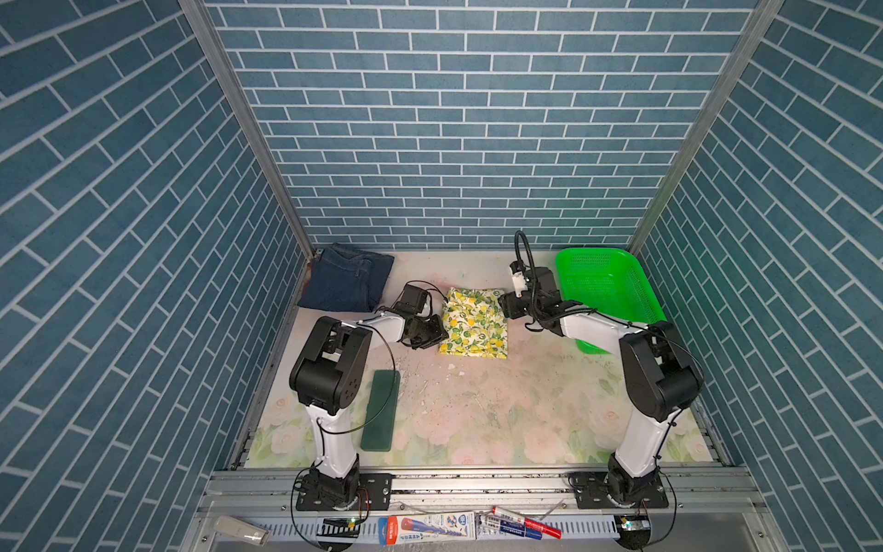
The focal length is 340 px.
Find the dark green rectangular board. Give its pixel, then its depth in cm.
(378, 434), 81.1 cm
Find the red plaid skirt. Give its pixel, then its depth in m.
(310, 266), 1.123 m
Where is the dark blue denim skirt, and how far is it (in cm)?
(343, 277), 107.6 cm
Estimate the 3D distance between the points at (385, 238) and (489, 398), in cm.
67.7
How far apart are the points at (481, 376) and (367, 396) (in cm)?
30.6
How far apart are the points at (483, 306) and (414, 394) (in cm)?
30.8
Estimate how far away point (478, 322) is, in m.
1.021
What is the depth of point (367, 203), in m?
1.123
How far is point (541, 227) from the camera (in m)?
1.201
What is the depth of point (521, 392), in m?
0.907
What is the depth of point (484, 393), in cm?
90.2
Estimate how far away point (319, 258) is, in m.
1.092
